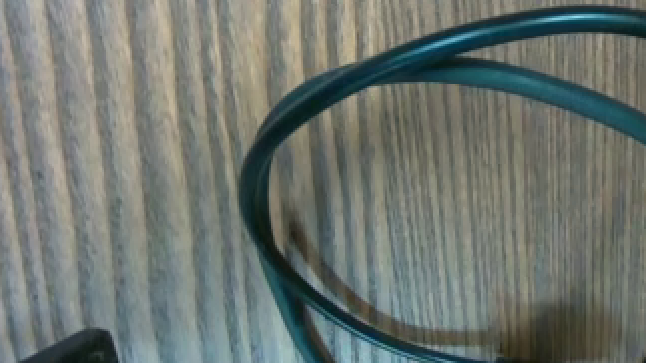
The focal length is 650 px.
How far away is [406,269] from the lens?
0.153m

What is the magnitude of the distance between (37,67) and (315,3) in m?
0.056

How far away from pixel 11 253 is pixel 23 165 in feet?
0.068

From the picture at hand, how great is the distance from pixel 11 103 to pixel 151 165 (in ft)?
0.094

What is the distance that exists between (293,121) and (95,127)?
0.131ft

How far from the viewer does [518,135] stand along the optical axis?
140 millimetres

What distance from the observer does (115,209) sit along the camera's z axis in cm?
14.8

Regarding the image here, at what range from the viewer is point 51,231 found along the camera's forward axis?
0.150m

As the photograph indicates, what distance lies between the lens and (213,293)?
15.6 cm

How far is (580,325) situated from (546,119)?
0.186ft

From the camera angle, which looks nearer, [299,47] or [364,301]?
[299,47]

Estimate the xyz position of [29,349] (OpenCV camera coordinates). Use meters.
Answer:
(-0.064, 0.037, 0.162)

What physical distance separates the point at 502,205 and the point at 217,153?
64 millimetres

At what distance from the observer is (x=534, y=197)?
0.477ft

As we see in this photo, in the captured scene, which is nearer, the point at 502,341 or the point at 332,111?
the point at 332,111

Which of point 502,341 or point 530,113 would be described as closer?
point 530,113

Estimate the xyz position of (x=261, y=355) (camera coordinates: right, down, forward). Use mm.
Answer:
(-14, 41, 162)

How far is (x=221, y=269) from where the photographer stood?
6.03 inches

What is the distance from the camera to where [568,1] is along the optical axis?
129mm

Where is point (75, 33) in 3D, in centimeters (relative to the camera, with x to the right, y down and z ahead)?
(-4.7, -2.9, 13.4)

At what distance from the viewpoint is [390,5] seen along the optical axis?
130 millimetres
